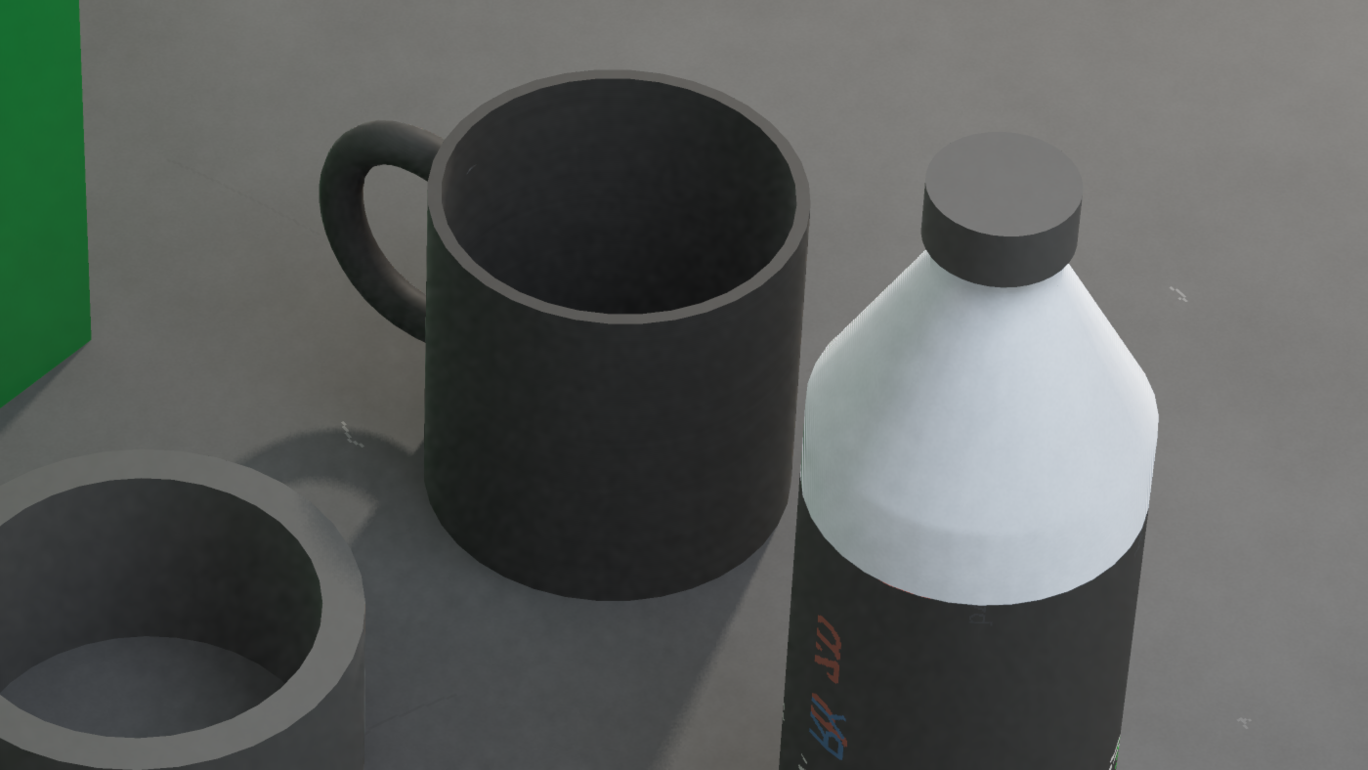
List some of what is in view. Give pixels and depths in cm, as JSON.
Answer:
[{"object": "mug", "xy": [590, 399], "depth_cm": 132.7}]

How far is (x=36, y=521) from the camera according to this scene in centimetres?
131.9

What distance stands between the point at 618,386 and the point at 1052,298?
16.1cm

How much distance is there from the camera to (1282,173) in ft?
4.86

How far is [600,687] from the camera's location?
134.9 centimetres

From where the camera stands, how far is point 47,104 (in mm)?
1363

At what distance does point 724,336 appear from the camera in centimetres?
132.4

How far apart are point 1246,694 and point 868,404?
0.19m

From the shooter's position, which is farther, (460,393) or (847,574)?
(460,393)

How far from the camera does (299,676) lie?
128.1 cm

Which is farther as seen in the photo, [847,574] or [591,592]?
[591,592]

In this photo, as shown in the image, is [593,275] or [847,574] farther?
[593,275]

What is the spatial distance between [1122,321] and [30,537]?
27.3 cm

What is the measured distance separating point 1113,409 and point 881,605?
0.06 m

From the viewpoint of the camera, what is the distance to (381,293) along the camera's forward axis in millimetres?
1401

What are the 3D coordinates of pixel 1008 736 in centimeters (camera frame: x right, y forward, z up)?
(6.4, 123.5, -7.0)

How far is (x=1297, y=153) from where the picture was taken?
1.49 m

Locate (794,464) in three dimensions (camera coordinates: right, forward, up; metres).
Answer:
(0.025, 1.402, -0.018)
